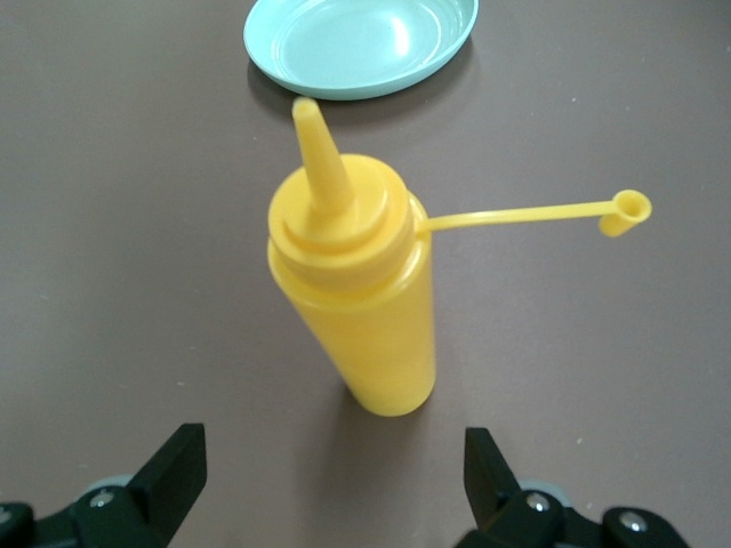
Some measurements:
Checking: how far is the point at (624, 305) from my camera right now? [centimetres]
approximately 25 centimetres

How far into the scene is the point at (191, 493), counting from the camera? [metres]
approximately 0.14 metres

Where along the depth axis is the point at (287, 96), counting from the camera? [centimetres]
approximately 37 centimetres

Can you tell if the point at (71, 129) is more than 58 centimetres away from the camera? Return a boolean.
false

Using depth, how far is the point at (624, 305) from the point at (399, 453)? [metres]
approximately 0.15 metres

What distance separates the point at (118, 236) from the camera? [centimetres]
approximately 32 centimetres

